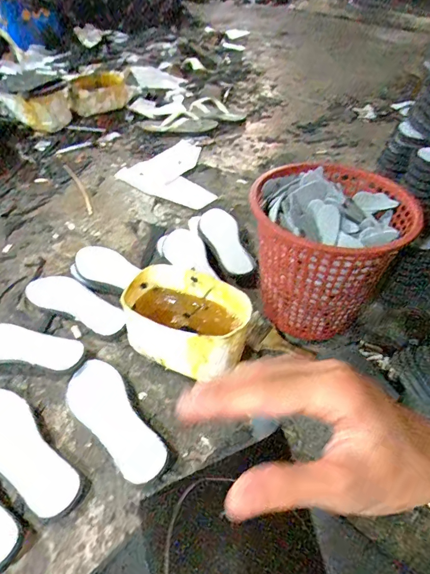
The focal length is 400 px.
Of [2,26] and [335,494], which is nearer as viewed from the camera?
[335,494]

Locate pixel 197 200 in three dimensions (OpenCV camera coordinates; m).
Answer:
(-0.046, -0.236, 1.077)

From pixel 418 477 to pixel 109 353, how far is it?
0.570 meters

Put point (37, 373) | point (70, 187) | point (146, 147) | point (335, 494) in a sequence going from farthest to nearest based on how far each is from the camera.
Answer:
point (146, 147), point (70, 187), point (37, 373), point (335, 494)

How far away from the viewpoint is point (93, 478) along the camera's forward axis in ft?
1.821

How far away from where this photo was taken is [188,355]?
60.9cm

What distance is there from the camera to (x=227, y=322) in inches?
25.47

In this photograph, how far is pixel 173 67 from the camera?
155.8 cm

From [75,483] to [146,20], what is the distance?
6.078 feet

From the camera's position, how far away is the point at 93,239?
0.921 m

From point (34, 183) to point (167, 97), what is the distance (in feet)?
2.232

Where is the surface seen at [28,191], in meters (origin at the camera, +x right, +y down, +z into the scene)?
(-0.484, -0.248, 1.030)

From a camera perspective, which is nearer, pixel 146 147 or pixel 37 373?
pixel 37 373

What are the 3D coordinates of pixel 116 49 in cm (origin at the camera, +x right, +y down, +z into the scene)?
(-42.5, -102.4, 170.6)

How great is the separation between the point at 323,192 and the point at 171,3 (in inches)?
64.97

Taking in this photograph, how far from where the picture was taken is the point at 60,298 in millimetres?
757

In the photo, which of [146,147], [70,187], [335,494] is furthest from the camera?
[146,147]

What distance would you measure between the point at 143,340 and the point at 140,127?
3.067ft

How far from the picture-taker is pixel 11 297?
2.550 ft

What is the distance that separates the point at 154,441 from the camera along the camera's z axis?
0.566 meters

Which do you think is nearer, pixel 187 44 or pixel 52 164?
pixel 52 164

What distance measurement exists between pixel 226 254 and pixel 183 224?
18.0cm

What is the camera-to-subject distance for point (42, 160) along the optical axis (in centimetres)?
114.1
